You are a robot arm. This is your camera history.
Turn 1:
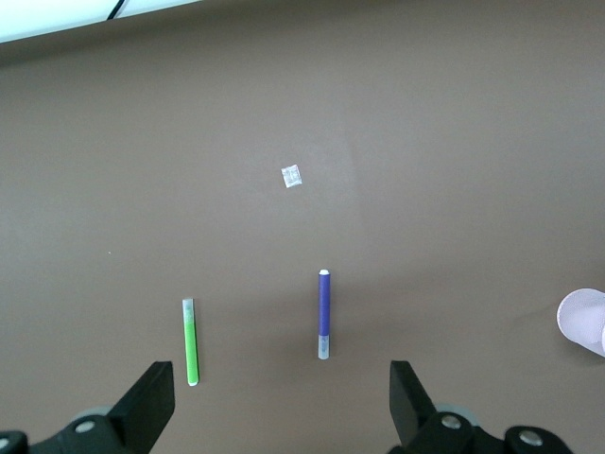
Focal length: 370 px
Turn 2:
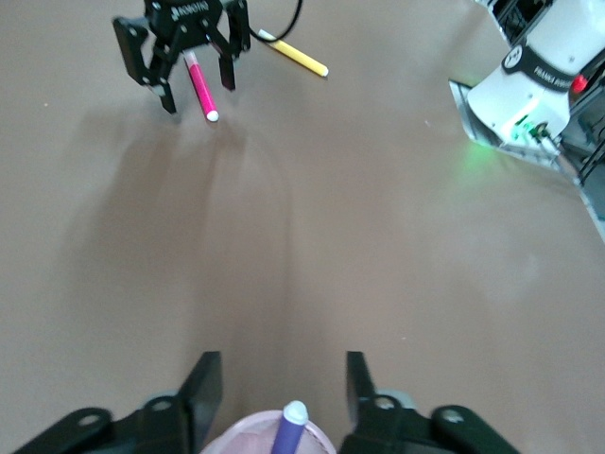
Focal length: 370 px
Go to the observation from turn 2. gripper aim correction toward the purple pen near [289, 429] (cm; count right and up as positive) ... [0, -4]
